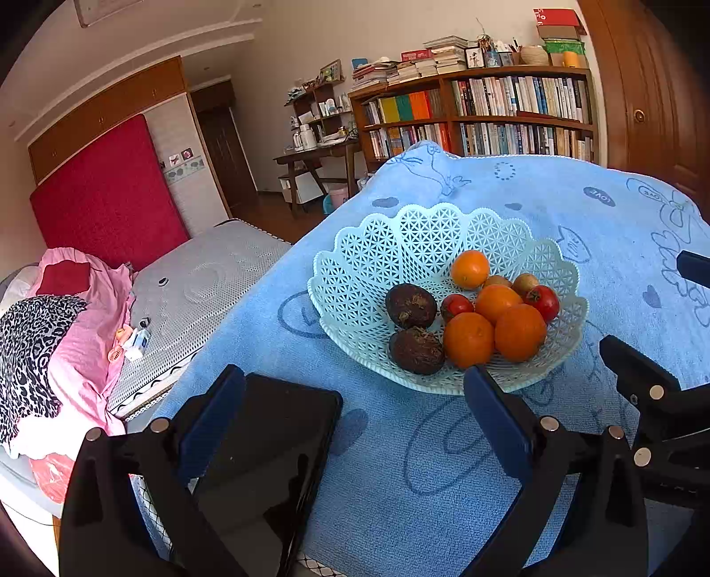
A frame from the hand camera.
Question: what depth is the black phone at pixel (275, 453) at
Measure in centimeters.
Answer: 14.4

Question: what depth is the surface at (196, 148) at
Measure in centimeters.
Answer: 272.5

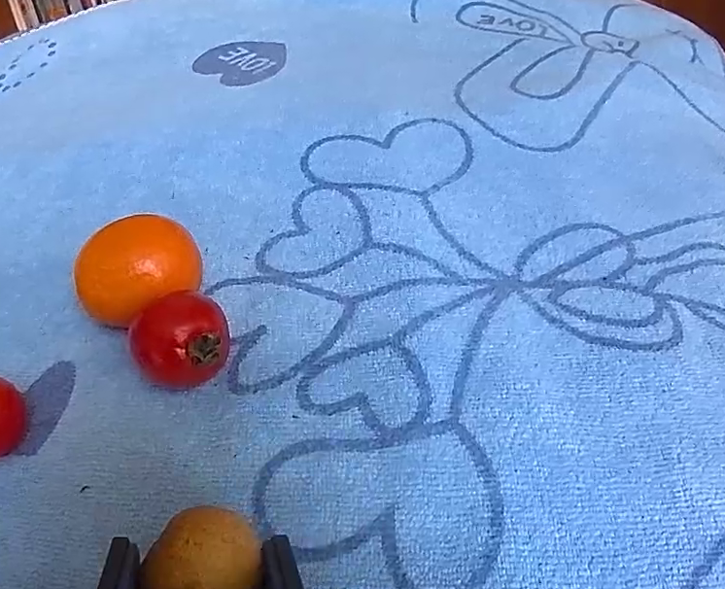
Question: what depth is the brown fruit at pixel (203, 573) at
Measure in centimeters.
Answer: 9.7

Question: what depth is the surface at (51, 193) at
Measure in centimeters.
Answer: 25.8

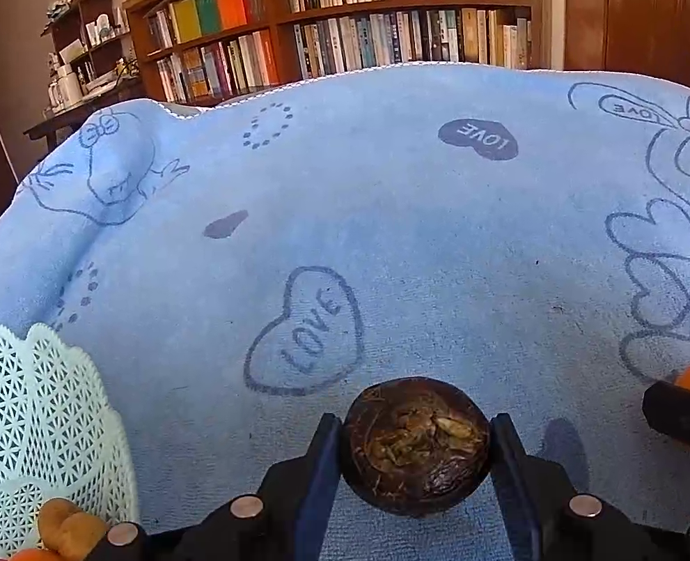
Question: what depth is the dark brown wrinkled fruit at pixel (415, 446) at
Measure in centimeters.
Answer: 9.7

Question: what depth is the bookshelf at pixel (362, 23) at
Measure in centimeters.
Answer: 114.9

